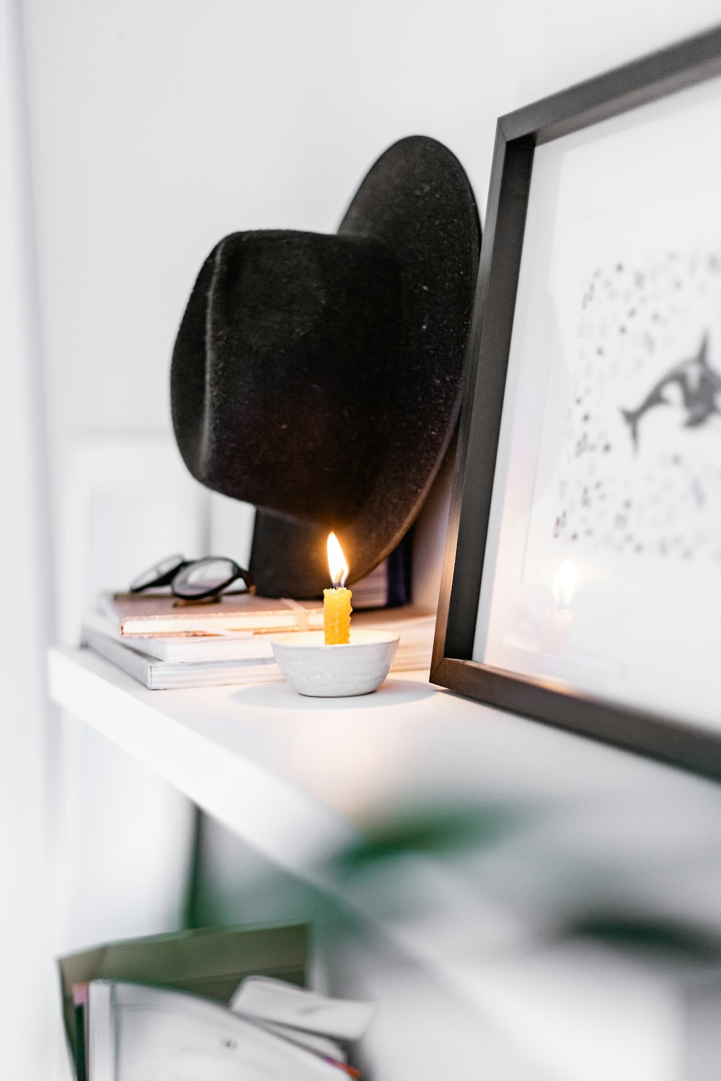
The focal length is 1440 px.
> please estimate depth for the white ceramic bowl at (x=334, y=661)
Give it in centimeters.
88.4
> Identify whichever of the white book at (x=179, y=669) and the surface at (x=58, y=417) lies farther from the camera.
surface at (x=58, y=417)
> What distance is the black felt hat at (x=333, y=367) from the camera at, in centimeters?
100.8
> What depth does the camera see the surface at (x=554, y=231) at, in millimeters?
880
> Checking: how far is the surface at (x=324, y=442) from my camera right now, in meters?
1.025
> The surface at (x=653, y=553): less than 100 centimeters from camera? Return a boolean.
true
